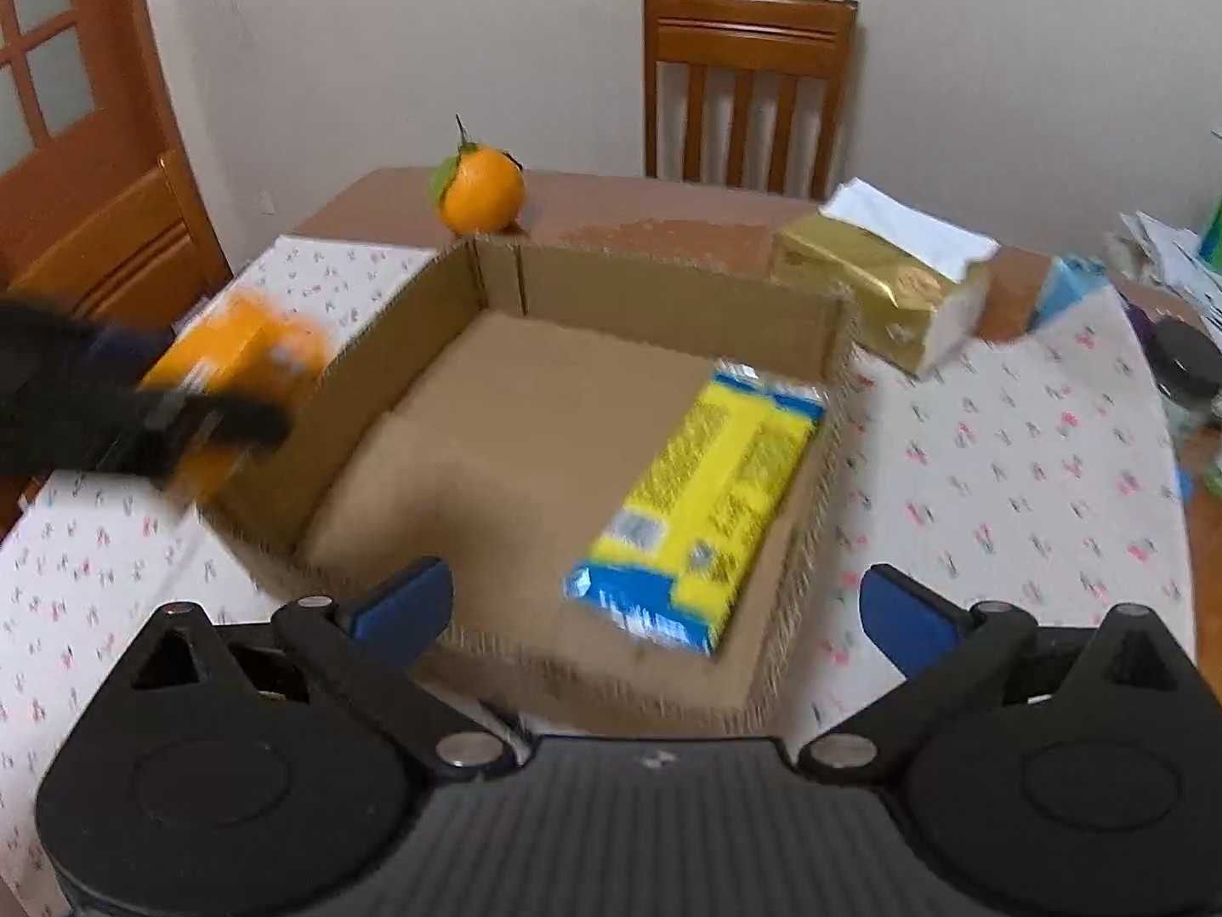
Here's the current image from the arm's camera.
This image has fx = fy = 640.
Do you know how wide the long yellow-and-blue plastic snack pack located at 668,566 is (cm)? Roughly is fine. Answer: roughly 6 cm
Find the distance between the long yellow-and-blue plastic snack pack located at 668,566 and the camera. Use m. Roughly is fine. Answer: Depth: 0.27 m.
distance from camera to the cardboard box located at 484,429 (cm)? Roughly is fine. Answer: The cardboard box located at 484,429 sits about 35 cm away.
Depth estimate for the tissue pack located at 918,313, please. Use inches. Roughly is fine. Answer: Close to 14 in.
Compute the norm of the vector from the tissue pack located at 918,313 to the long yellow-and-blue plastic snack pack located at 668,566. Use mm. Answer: Estimated: 227 mm.
